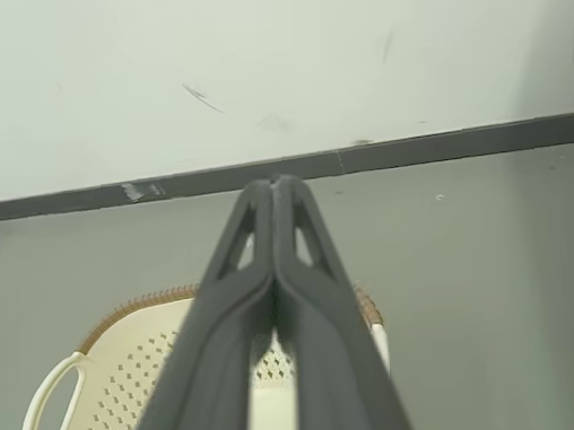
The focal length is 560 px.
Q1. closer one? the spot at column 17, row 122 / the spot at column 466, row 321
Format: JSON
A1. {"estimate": "spot at column 466, row 321"}

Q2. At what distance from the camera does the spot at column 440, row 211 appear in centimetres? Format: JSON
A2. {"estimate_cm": 68.0}

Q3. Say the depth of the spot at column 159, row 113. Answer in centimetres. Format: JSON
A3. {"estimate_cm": 74.6}

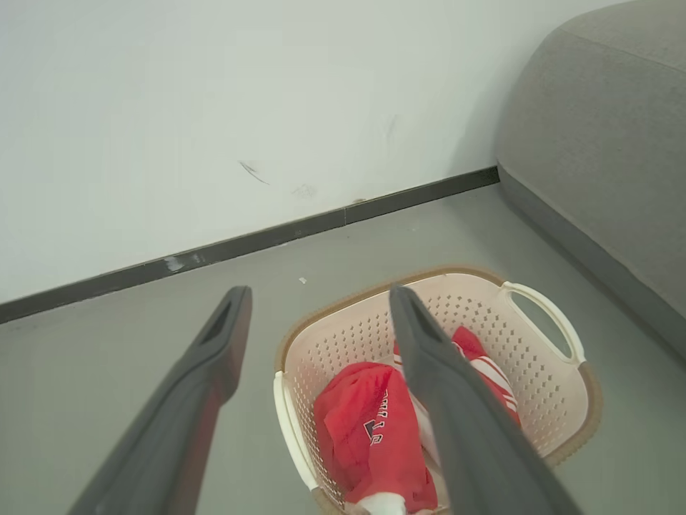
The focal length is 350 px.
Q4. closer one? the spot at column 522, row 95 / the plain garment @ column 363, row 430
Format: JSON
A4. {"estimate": "plain garment @ column 363, row 430"}

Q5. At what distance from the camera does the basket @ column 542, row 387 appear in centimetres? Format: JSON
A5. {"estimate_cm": 38.2}

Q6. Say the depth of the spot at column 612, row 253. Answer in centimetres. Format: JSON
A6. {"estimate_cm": 46.3}

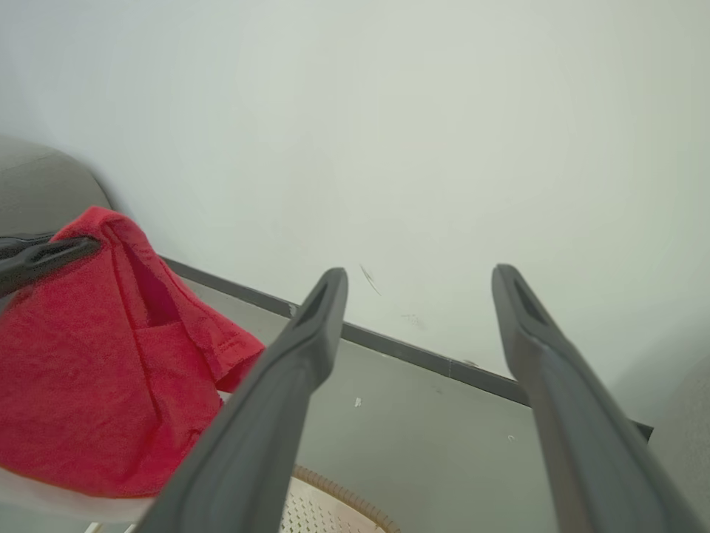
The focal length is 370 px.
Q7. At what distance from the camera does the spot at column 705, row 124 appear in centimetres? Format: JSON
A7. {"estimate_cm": 26.1}

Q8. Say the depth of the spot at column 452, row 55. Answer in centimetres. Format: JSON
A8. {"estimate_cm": 35.2}

